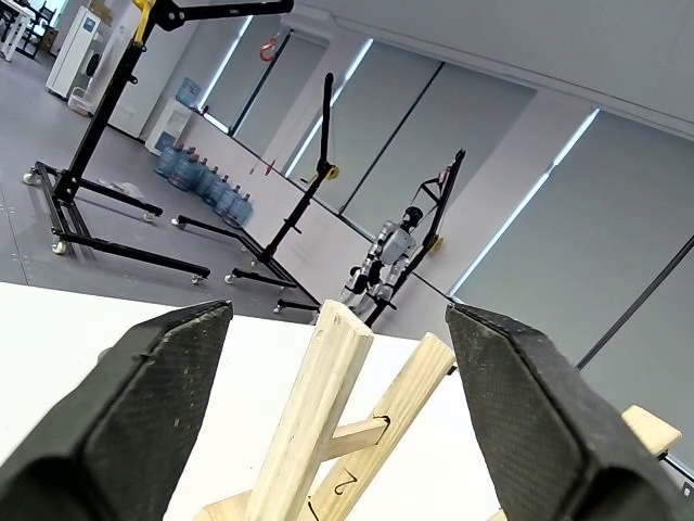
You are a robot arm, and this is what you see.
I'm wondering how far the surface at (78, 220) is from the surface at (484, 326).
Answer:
I get 2.29 m.
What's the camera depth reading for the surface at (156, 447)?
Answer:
It's roughly 0.07 m from the lens.
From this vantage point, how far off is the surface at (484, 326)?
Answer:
Maybe 0.08 m.
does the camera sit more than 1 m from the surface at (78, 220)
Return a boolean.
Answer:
true
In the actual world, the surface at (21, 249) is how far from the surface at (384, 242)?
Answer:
I get 1.82 m.
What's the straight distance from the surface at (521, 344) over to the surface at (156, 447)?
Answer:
Just about 0.08 m.
